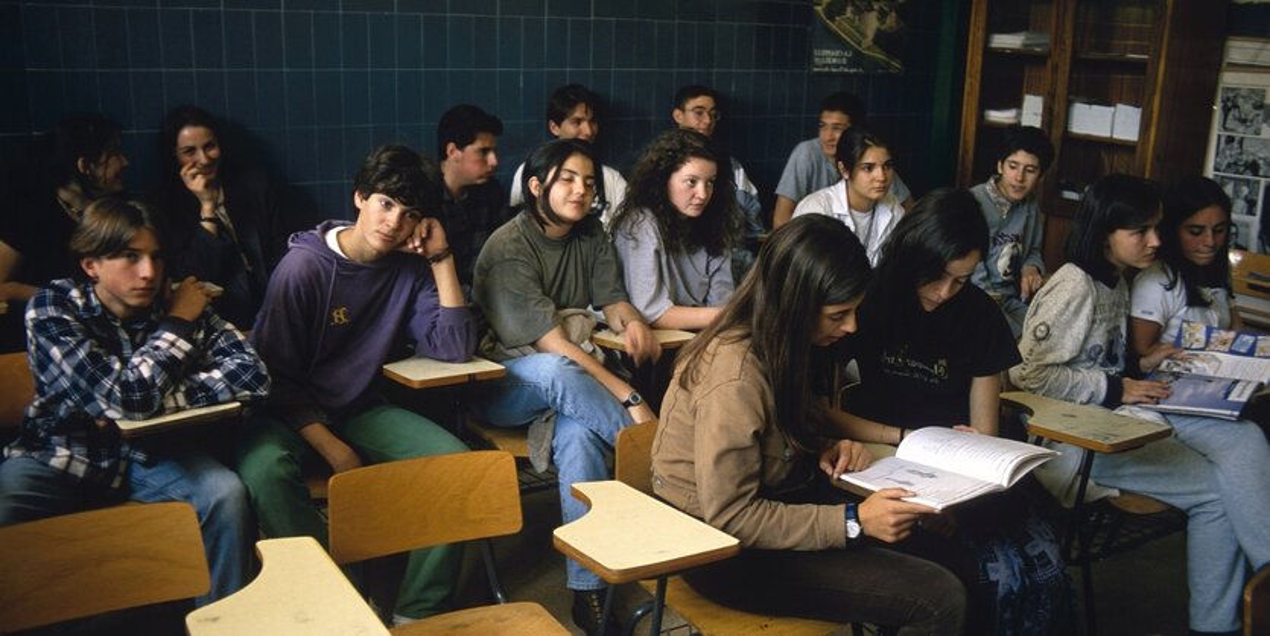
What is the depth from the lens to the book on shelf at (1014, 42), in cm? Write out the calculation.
Edge pixels: (988, 39), (1049, 41)
Physical size across the line of sight ≈ 31.7 cm
Size in the image = sqrt((1049 - 988)^2 + (41 - 39)^2) = 61 px
Focal length ≈ 1140 px
Distance from the camera = focal length * physical size / size in the image = 1140 * 31.7 / 61 = 592.4 cm
